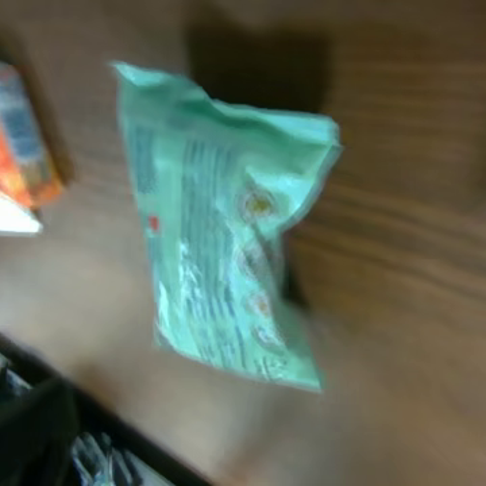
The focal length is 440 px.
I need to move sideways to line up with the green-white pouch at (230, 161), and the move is 1.5 cm left.
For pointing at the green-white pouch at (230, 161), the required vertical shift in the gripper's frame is up.
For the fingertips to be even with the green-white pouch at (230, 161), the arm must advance 4.7 cm.
